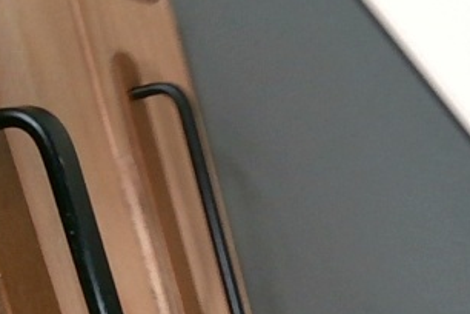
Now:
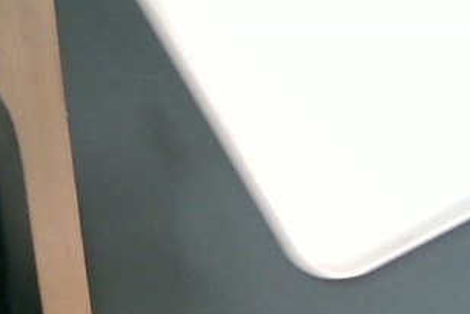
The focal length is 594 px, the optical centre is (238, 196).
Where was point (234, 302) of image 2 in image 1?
[442, 218]
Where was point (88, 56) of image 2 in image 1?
[282, 15]
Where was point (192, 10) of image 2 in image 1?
out of view
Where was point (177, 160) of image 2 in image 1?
[376, 97]
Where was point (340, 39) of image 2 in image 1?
out of view
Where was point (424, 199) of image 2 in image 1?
out of view
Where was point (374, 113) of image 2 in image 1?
out of view
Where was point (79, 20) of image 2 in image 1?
out of view
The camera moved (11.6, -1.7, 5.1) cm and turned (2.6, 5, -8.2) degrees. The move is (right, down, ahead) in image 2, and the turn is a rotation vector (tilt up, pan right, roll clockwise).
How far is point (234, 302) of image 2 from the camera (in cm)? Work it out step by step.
Same point in image 1: (442, 218)
Lens distortion: small
Without the rotation = (442, 218) rotated by (-2.6, -5, 8.2) degrees = (379, 269)
Parallax in x = 379 - 234 = 145 px
Pixels from centre = 379 - 238 = 141 px
Depth = (focal length * move right - pixels from centre * move ahead) / parallax = (594 * 11.6 - 141 * 5.1) / 145 = (6890.4 - 719.1) / 145 = 6171.3 / 145 = 42.6 cm
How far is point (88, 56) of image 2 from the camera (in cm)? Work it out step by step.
Same point in image 1: (282, 15)
Lens distortion: small
Without the rotation = (282, 15) rotated by (-2.6, -5, 8.2) degrees = (253, 49)
Parallax in x = 253 - 88 = 165 px
Pixels from centre = 253 - 238 = 15 px
Depth = (focal length * move right - pixels from centre * move ahead) / parallax = (594 * 11.6 - 15 * 5.1) / 165 = (6890.4 - 76.5) / 165 = 6813.9 / 165 = 41.3 cm
